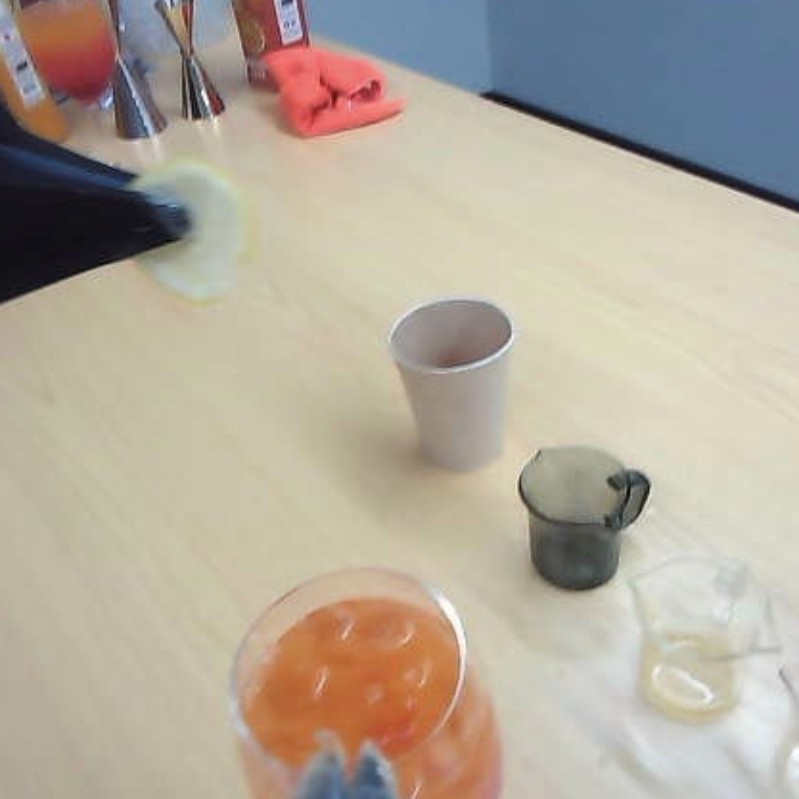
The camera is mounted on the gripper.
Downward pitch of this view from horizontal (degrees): 40
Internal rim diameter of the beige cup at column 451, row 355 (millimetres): 66
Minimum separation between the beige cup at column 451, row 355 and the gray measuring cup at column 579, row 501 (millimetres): 51
